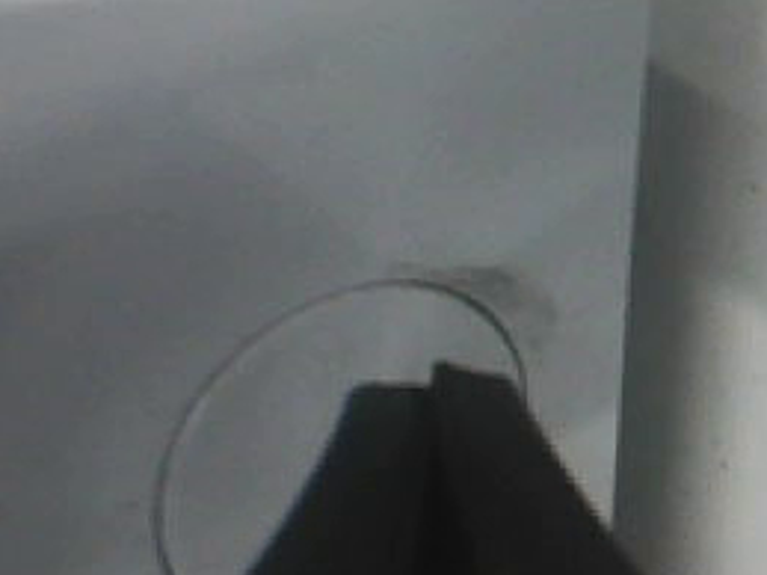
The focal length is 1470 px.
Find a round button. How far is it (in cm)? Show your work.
Position in the image: (270, 425)
Endpoints: (159, 529), (468, 299)
Apparent size = √((468 - 159)² + (529 - 299)²) = 385 px
Real size ≈ 3.3 cm
Distance from the camera = focal length × real size / apparent size = 1470 × 3.3 / 385 = 12.6 cm
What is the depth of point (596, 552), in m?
0.088
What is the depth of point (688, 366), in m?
0.165
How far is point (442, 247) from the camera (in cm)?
13.1
